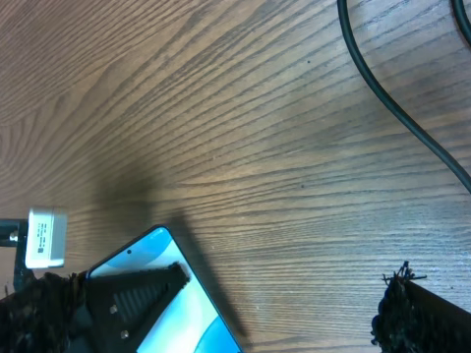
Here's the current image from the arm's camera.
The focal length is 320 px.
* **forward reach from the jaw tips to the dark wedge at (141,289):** 112mm
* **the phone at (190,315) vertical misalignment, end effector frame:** 155mm down
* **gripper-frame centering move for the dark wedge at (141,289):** 69mm left, 109mm down
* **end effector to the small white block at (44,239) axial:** 99mm
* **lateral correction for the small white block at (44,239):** left
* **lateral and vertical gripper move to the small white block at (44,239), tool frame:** 123mm left, 54mm down
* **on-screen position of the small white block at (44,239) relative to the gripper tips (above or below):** above
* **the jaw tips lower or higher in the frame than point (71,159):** lower
